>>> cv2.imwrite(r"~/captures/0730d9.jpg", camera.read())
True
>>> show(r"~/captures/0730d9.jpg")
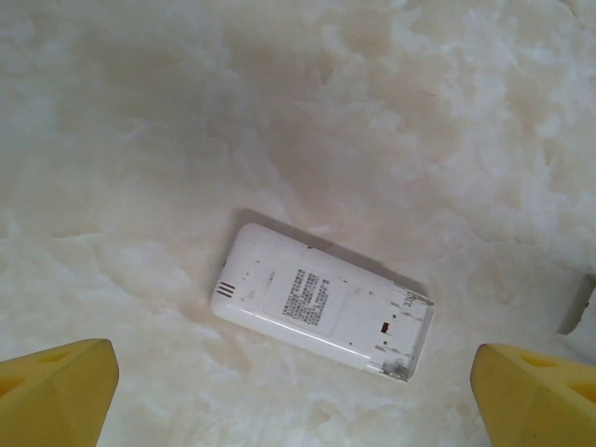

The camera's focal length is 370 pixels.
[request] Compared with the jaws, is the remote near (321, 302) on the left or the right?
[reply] Right
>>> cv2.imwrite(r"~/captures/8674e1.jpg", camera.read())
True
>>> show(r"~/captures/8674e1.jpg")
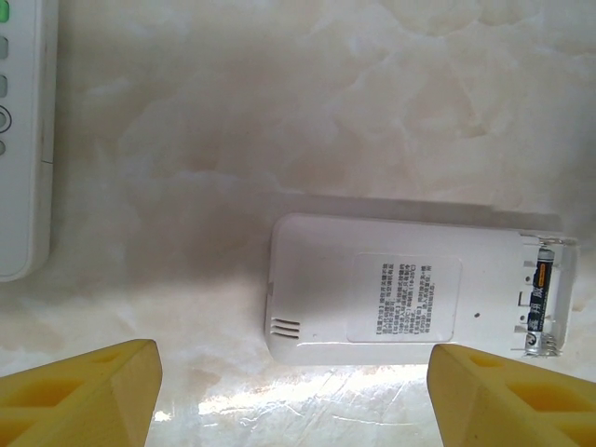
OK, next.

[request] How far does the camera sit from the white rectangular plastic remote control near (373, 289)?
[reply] 127 mm
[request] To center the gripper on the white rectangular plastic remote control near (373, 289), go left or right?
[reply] Right
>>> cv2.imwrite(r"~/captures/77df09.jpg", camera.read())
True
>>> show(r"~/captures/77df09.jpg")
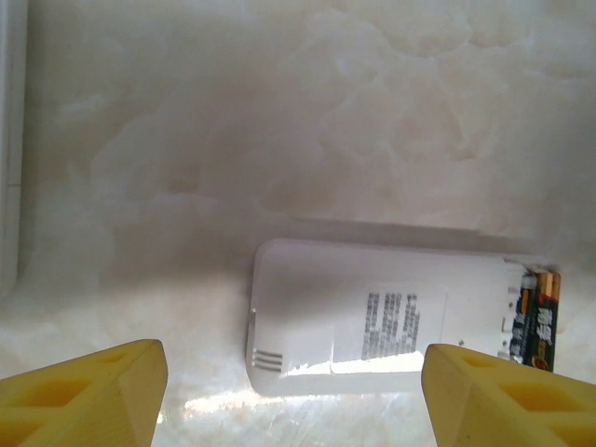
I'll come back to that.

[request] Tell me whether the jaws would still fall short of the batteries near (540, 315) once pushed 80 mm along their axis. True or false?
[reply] False
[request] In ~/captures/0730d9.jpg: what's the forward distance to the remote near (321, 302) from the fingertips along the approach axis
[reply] 91 mm
